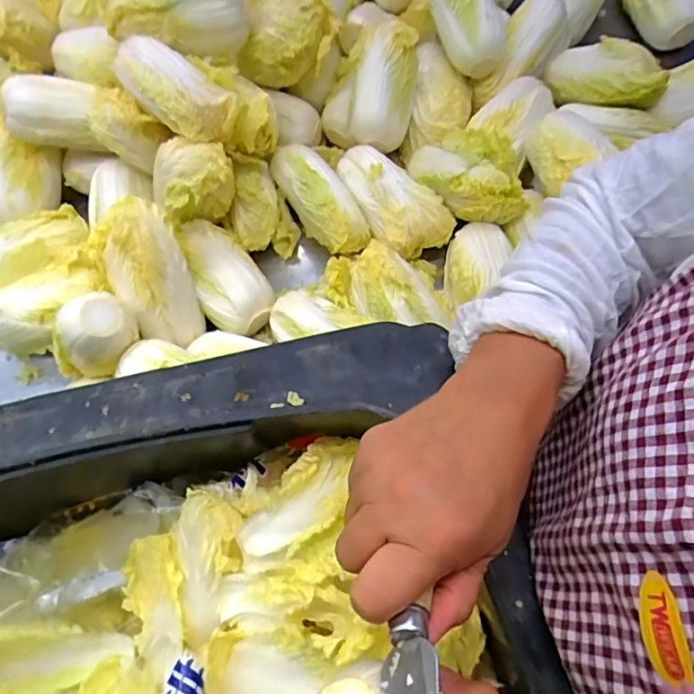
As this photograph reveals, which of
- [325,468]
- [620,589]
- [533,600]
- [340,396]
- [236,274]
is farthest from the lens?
[236,274]

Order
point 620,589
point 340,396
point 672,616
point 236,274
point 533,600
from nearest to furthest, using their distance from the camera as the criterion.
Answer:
1. point 672,616
2. point 620,589
3. point 533,600
4. point 340,396
5. point 236,274

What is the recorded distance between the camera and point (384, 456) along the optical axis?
0.255m

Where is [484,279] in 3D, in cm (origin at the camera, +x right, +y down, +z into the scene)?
(12.8, -6.3, 49.6)

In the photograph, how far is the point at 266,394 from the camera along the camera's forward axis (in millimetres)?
391

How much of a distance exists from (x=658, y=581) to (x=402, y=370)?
20.4 centimetres

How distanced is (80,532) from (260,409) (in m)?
0.239

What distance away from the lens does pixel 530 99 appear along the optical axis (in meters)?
0.570

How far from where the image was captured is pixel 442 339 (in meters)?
0.396

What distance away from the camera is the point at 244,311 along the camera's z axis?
52.5cm

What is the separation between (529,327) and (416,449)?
0.309ft

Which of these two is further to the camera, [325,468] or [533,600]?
[325,468]

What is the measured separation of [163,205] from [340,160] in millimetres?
194

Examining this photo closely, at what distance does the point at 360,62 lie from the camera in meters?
0.549

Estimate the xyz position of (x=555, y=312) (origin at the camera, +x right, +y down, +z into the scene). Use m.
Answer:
(0.117, -0.019, 0.300)

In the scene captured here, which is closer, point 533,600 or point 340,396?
point 533,600

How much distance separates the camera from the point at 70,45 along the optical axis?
1.800 ft

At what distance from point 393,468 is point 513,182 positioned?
369 mm

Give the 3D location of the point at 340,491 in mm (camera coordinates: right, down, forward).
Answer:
(-5, 117, 433)

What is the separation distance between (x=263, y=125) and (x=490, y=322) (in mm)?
350

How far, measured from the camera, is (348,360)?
1.299 ft

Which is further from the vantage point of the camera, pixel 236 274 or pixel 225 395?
pixel 236 274

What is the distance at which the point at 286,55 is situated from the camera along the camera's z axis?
1.703ft
